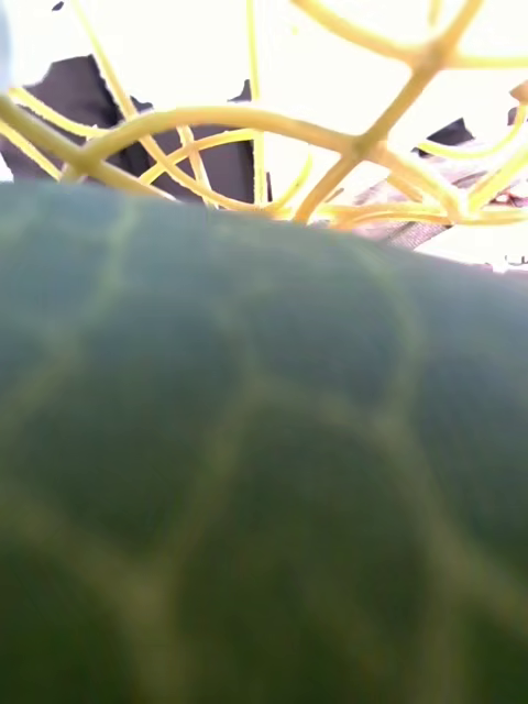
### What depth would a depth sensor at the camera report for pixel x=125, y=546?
6.4 cm.

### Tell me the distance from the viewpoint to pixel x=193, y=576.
6.4 cm.

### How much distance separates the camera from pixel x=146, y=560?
6.4 cm.

